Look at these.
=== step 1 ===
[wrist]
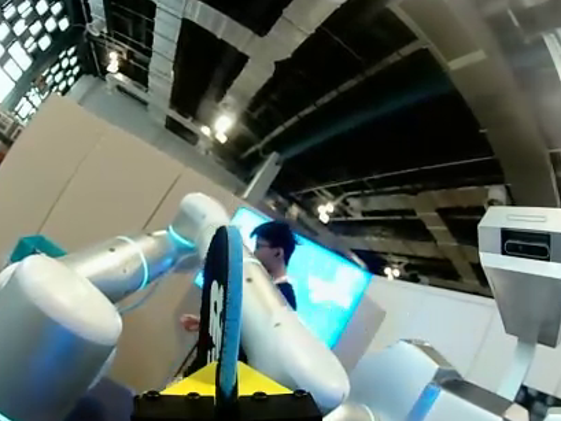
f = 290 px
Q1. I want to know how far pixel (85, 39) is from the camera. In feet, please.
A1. 18.9 ft

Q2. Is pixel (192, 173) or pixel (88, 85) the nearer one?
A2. Pixel (192, 173)

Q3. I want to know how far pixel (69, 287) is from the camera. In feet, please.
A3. 0.5 ft

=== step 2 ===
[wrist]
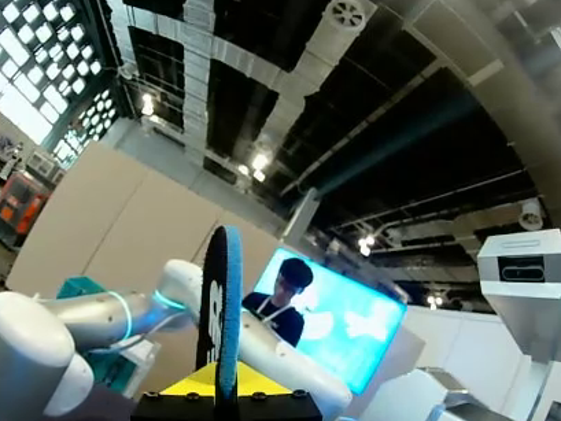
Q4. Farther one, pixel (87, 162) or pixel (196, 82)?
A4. Pixel (196, 82)

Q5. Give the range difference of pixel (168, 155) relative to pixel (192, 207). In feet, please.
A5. 18.7 ft

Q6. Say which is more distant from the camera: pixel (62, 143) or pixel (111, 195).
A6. Pixel (62, 143)

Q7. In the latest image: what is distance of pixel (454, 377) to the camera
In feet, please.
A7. 1.5 ft

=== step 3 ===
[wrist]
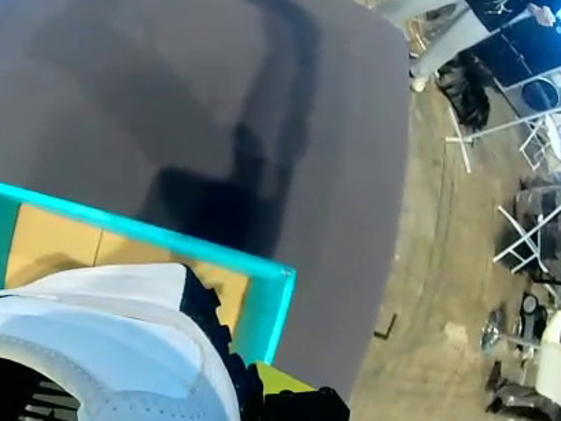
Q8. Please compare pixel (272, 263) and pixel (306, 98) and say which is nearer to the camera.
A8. Pixel (272, 263)

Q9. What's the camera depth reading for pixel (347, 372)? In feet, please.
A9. 1.4 ft

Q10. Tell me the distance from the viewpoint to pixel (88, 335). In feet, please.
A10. 0.2 ft

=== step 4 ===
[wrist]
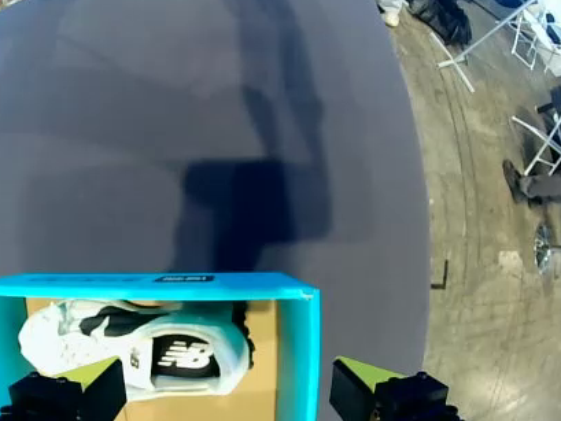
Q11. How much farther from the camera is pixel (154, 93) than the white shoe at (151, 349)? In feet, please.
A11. 0.4 ft

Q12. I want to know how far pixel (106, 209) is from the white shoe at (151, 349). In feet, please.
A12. 0.6 ft

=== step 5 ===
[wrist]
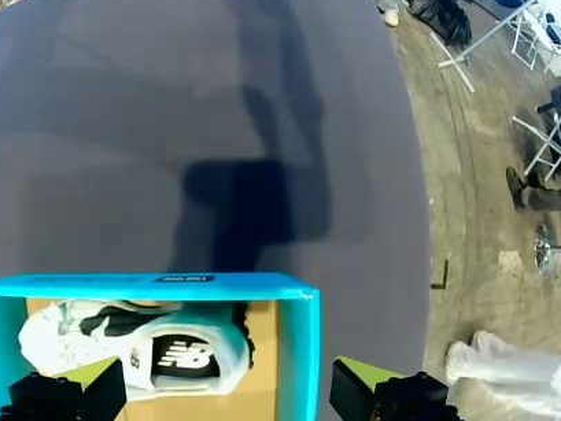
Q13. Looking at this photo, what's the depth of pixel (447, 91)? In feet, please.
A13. 4.8 ft

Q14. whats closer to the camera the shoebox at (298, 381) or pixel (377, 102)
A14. The shoebox at (298, 381)

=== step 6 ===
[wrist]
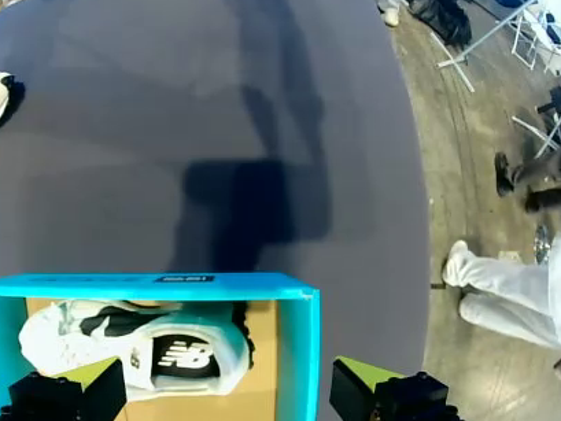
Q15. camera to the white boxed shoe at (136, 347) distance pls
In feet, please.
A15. 0.7 ft

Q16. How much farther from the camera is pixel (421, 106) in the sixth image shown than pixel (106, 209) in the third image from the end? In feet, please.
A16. 3.5 ft

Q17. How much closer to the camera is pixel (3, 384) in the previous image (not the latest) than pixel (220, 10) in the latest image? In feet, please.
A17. 0.7 ft

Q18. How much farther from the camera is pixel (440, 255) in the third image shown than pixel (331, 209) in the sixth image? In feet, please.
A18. 4.0 ft

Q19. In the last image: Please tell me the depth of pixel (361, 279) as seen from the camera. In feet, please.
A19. 1.2 ft

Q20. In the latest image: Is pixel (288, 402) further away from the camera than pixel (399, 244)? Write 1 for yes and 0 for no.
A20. 0

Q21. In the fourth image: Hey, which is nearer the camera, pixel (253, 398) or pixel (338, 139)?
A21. Pixel (253, 398)

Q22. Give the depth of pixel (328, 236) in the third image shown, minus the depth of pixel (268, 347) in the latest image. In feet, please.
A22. 0.4 ft

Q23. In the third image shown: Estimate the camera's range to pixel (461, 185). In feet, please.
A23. 5.6 ft

